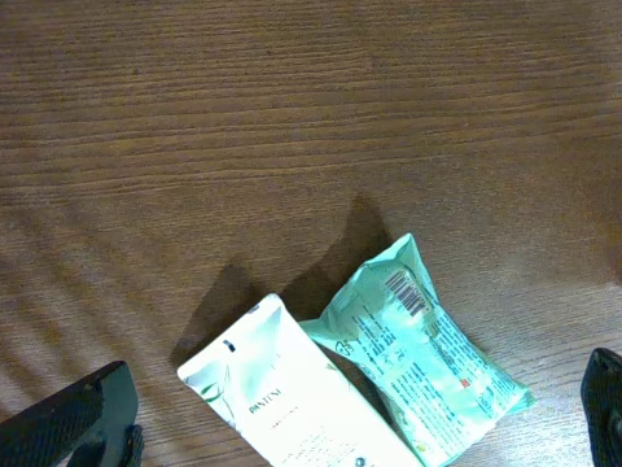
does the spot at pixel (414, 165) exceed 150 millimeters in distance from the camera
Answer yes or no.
Yes.
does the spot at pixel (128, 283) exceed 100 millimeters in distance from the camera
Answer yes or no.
Yes.
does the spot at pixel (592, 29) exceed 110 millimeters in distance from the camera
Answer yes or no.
Yes.
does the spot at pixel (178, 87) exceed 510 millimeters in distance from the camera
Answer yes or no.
No.
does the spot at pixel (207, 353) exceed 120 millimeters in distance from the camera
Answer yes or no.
Yes.
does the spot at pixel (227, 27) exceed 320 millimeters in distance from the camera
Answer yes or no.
No.
